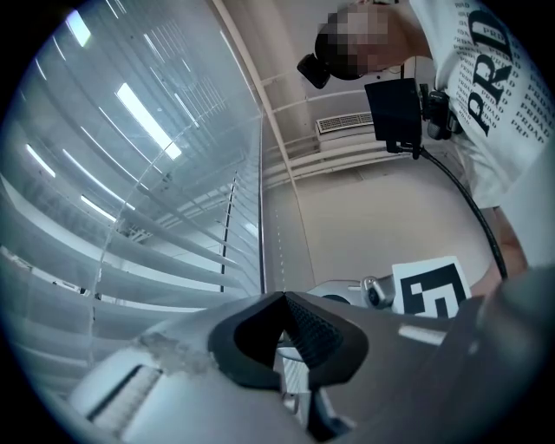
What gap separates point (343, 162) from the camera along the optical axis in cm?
153.6

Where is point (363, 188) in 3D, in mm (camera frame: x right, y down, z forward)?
(1232, -484, 1676)

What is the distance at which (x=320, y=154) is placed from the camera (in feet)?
4.789

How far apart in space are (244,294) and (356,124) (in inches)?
78.04

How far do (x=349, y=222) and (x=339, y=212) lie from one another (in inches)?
6.84

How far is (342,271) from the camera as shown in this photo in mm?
1277

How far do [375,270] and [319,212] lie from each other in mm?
952

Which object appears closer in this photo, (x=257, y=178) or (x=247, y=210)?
(x=247, y=210)

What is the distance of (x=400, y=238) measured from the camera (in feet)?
4.105

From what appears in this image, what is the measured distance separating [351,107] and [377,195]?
1336 millimetres

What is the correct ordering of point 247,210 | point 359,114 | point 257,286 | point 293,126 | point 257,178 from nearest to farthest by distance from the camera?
point 257,286
point 247,210
point 257,178
point 359,114
point 293,126

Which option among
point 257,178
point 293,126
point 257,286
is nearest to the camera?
point 257,286

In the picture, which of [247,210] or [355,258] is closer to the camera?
[247,210]

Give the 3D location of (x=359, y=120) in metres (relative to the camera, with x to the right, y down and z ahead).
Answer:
(1.009, -1.277, 1.238)

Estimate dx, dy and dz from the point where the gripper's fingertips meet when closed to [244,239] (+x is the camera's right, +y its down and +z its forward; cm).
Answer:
(-5.8, -2.7, 7.9)

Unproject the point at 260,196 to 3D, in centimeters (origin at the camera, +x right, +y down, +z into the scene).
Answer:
(-3.3, -4.7, 23.7)

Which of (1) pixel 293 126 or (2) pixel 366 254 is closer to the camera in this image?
(2) pixel 366 254

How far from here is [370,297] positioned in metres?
0.103

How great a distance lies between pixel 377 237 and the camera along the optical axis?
1336 mm

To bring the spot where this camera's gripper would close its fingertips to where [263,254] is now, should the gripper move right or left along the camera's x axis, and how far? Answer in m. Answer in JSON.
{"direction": "left", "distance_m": 0.030}

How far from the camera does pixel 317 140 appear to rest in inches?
60.26

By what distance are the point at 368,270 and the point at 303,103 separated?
2.197m

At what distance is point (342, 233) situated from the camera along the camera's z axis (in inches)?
57.47

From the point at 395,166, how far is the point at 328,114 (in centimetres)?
146.2

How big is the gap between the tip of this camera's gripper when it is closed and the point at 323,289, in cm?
6.9

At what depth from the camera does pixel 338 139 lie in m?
1.422

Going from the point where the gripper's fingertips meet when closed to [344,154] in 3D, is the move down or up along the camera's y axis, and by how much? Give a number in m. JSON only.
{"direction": "up", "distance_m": 0.943}
